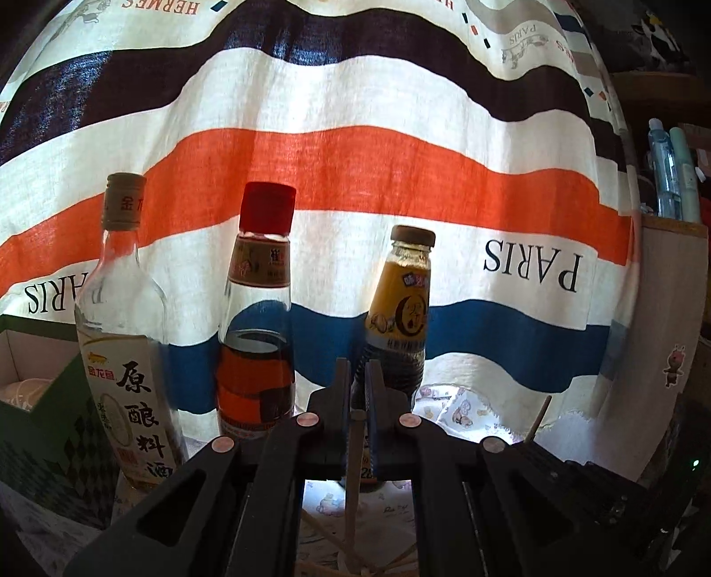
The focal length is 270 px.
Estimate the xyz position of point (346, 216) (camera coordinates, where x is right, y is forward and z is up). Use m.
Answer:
(-0.005, 0.185, 0.056)

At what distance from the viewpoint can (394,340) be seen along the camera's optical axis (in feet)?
0.618

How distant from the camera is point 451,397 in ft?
1.175

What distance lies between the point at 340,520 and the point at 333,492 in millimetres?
31

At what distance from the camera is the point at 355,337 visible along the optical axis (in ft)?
0.690

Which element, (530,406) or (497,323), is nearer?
(530,406)

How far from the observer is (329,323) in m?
0.208

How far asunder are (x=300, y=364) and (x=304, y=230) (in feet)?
0.359

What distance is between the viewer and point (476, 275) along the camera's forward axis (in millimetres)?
267

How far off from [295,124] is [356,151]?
0.057m

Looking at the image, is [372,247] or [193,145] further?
[372,247]

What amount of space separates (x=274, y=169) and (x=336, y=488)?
0.946ft

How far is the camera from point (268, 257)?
0.513 ft

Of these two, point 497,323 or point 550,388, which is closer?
point 550,388

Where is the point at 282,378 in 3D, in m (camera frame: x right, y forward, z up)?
(-0.049, 0.178, -0.056)

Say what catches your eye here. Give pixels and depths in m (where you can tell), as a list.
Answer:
- clear cooking-wine bottle (122, 337)
- wooden chopstick (354, 479)
- yellow-labelled sauce bottle (402, 320): 0.187 m
- red-capped oil bottle (257, 337): 0.167 m
- green checked box (39, 417)

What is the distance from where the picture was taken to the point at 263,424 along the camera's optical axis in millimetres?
169

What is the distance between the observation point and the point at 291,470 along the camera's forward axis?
0.187 ft
